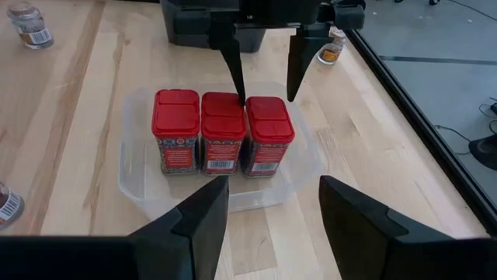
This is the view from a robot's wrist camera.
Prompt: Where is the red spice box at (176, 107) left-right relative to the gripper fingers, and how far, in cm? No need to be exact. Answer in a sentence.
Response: The arm's lateral step to align the jaws with the red spice box at (176, 107) is 9cm to the left.

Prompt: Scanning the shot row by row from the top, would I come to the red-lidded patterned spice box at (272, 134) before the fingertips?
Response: Yes.

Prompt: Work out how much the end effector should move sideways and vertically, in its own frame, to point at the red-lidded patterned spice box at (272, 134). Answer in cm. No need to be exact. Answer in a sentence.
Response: To line the gripper up with the red-lidded patterned spice box at (272, 134) in its own frame, it should move 1cm to the right and 3cm down.

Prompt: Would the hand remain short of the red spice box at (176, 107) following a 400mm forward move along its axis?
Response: No

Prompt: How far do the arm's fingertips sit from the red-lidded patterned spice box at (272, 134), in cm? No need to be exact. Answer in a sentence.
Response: The red-lidded patterned spice box at (272, 134) lies roughly 16cm from the fingertips.

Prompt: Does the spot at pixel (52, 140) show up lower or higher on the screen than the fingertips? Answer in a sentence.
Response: In the image, the spot at pixel (52, 140) appears higher than the fingertips.

